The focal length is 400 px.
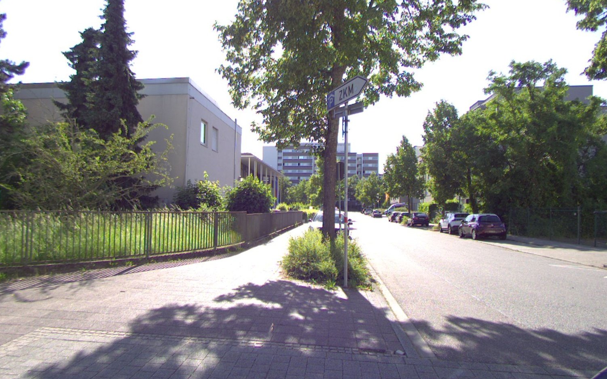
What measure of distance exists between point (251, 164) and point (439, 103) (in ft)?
84.9

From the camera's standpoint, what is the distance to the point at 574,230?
2812 centimetres

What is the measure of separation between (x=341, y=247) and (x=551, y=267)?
584 centimetres

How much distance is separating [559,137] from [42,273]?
105 ft

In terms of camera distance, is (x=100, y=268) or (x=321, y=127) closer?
(x=100, y=268)

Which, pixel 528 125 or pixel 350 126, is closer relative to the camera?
pixel 350 126

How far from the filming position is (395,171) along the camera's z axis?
4956 cm

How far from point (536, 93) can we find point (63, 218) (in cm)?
2973

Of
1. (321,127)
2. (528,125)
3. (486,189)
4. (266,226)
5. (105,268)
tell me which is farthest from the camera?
(486,189)

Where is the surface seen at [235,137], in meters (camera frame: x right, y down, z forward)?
(-5.47, -3.99, 31.86)

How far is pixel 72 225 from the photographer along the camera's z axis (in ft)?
30.2

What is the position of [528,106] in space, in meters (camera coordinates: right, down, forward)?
(16.06, -5.75, 30.63)

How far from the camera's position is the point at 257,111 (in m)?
11.3

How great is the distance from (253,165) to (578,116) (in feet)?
118

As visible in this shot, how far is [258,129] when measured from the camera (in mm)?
11965

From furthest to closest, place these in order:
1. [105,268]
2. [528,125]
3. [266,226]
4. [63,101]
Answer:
1. [528,125]
2. [63,101]
3. [266,226]
4. [105,268]

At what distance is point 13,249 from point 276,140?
732 cm

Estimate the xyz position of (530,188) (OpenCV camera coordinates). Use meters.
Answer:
(15.42, -0.08, 29.08)

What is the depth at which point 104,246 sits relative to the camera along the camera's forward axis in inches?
352

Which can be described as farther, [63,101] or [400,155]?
[400,155]

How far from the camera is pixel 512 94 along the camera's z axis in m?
28.8

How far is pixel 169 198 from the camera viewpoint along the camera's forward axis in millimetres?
21318

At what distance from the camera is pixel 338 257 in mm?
8667
